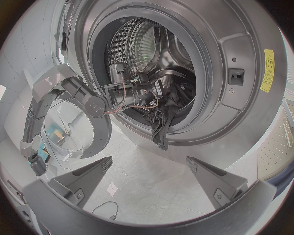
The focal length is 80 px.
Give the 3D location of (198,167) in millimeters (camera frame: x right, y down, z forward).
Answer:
(55, 54, 66)

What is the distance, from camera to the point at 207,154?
7.87 inches

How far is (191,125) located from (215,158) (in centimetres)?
17.0

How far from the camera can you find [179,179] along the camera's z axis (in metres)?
0.341

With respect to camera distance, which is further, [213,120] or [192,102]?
[192,102]

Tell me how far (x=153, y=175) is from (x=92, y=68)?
1.909 feet

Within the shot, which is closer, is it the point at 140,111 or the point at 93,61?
the point at 93,61

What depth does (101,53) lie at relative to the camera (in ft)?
0.540

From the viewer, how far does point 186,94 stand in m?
0.276

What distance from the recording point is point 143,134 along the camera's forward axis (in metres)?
0.338

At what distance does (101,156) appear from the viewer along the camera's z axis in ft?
2.256

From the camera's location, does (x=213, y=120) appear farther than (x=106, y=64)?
No

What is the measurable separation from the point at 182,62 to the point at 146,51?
194mm

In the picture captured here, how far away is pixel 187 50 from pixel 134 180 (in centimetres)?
61.7

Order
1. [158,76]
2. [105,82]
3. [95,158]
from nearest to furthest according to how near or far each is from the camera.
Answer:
[105,82], [158,76], [95,158]

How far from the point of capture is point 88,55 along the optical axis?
14.5 cm

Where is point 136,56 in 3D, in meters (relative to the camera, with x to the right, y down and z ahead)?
(-0.062, -0.351, 0.389)

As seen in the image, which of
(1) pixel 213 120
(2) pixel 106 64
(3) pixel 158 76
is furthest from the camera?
(3) pixel 158 76

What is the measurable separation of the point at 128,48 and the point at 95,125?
0.437 meters

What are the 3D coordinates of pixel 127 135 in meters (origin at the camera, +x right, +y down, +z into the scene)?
(-0.127, 0.118, 0.498)

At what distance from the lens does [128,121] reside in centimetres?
34.1

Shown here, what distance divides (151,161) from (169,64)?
1.879 ft

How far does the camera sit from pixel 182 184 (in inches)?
12.39
